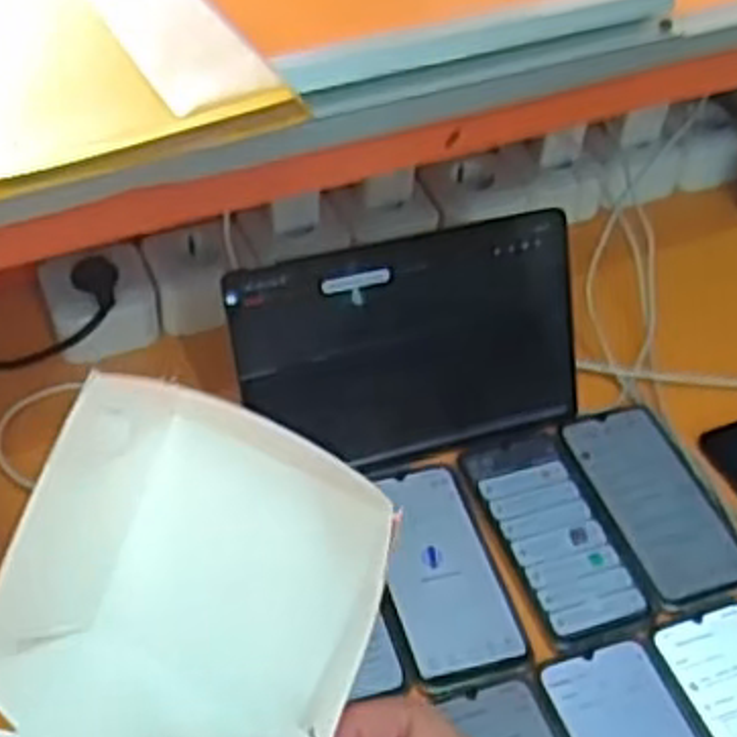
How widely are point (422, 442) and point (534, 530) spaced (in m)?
0.101

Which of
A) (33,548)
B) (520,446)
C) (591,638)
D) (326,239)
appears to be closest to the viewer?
(33,548)

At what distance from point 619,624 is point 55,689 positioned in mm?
440

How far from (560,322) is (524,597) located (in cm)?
20.9

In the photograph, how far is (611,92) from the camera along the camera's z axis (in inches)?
27.35

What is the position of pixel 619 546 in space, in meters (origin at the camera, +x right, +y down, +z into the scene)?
(0.173, 0.123, 0.801)

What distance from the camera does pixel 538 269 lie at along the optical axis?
0.841m

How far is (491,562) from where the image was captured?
79.0 centimetres

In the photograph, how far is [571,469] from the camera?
0.843m

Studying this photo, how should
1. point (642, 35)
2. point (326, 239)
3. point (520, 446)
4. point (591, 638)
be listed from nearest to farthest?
point (642, 35) → point (591, 638) → point (520, 446) → point (326, 239)

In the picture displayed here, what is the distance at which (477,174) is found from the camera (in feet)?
3.342

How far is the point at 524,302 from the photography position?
0.842m

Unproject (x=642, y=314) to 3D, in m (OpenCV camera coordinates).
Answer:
(0.220, -0.043, 0.943)

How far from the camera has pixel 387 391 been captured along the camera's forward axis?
824 mm

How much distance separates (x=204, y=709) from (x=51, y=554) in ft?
0.253

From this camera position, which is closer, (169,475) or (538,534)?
(169,475)

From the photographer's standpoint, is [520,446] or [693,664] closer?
[693,664]

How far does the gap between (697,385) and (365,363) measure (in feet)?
0.887

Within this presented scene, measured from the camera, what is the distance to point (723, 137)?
1057mm

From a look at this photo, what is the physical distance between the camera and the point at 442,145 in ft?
2.170

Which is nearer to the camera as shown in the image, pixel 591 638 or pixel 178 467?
pixel 178 467

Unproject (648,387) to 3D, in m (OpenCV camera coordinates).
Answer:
(0.217, 0.015, 0.909)

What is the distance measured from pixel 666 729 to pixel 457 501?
0.208m
